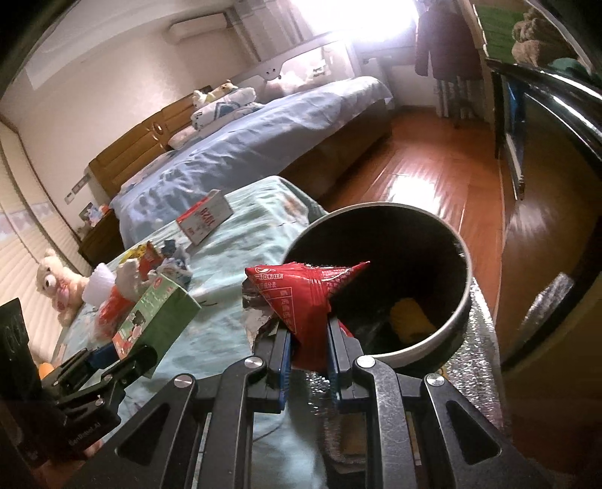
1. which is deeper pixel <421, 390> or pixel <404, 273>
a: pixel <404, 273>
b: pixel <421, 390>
a
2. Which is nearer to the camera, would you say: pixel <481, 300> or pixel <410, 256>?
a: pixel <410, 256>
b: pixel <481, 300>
a
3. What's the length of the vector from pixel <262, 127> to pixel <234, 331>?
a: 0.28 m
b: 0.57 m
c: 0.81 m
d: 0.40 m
c
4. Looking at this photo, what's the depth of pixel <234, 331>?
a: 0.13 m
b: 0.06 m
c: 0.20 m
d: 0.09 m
c
